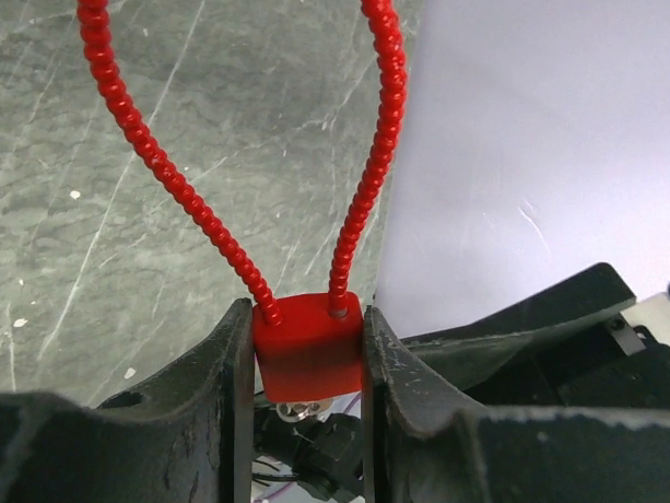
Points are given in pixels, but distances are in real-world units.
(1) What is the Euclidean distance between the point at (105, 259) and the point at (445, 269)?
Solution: 20.5 inches
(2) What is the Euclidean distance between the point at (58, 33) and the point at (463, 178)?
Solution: 22.2 inches
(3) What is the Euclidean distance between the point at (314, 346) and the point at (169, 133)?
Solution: 12.1 inches
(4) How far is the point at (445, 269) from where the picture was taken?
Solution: 29.4 inches
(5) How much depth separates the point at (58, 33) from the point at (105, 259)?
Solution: 2.4 inches
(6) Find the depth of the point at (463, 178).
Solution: 28.5 inches
